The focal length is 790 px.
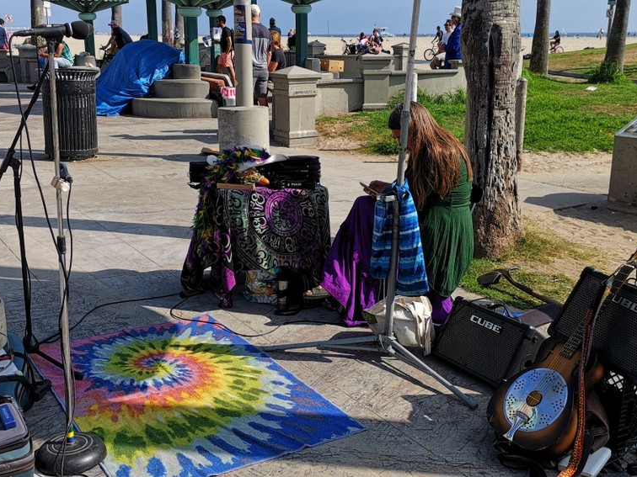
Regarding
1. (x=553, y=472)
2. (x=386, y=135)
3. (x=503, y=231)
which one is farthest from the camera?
(x=386, y=135)

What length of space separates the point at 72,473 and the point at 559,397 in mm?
2322

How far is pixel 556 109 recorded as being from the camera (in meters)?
16.7

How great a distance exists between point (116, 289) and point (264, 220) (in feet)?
4.37

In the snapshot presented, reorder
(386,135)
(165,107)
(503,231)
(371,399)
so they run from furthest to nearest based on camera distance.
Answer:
1. (165,107)
2. (386,135)
3. (503,231)
4. (371,399)

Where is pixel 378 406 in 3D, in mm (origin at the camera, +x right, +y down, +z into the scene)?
(342, 956, 4488)

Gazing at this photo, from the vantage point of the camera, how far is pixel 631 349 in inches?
151

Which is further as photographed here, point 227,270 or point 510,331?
point 227,270

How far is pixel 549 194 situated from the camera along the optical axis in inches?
411

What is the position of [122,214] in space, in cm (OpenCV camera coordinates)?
(-207, -25, 835)

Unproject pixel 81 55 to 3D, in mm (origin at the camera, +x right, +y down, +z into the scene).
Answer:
(-6398, -4954, 21268)

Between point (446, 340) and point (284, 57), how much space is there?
45.1 ft

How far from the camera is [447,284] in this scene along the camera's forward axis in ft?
17.5

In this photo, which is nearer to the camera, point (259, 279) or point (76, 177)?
point (259, 279)

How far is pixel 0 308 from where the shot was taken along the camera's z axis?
421cm

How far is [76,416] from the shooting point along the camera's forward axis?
4.21 meters

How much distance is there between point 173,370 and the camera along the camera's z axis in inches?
190

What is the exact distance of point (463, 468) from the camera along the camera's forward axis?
3.88 m

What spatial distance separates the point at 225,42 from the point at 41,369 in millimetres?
12614

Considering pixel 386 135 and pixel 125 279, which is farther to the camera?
pixel 386 135

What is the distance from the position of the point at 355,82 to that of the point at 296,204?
10.5 metres

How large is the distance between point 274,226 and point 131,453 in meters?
2.31

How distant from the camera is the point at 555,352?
404 centimetres
